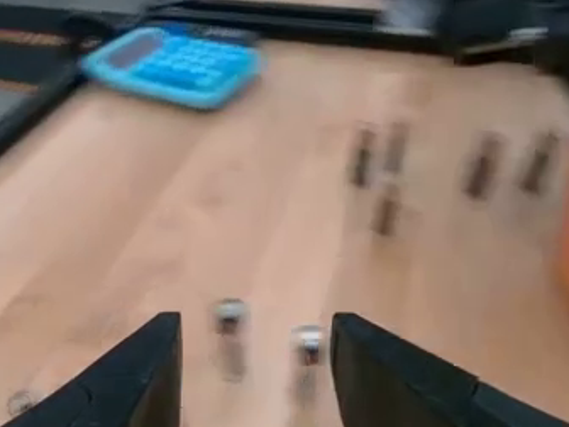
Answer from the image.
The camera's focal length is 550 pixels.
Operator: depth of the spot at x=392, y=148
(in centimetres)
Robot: Its depth is about 48.1cm.
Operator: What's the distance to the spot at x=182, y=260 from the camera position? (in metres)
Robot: Estimated at 0.364m.
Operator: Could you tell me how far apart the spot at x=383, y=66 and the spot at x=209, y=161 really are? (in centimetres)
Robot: The distance is about 25.0cm.
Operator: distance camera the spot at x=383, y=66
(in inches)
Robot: The camera is 23.9in from the spot at x=383, y=66.
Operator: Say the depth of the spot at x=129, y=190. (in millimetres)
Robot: I'd say 423mm.
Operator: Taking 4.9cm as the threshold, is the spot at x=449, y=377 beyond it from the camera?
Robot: yes
